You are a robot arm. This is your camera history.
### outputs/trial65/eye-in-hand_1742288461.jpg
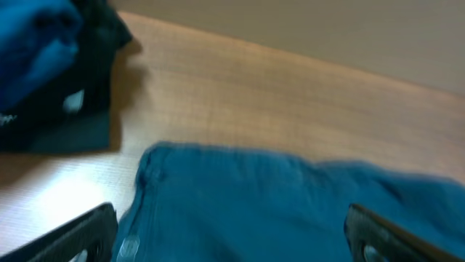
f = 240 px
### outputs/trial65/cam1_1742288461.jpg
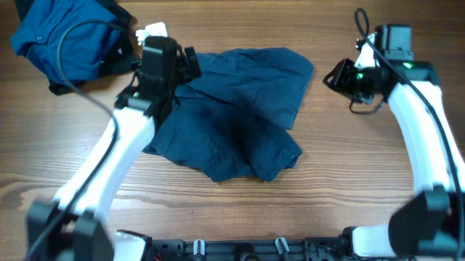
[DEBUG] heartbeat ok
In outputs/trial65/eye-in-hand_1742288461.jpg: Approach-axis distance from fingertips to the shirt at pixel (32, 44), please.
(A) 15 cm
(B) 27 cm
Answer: A
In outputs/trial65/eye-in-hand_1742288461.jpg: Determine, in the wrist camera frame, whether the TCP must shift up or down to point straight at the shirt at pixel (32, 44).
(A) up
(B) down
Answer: A
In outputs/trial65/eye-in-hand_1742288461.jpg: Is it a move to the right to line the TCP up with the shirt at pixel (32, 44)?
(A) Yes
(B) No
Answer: B
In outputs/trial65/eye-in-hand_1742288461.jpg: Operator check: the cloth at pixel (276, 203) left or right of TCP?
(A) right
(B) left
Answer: A
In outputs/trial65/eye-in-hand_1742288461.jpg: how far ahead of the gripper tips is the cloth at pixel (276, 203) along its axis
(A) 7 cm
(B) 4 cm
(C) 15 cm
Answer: C
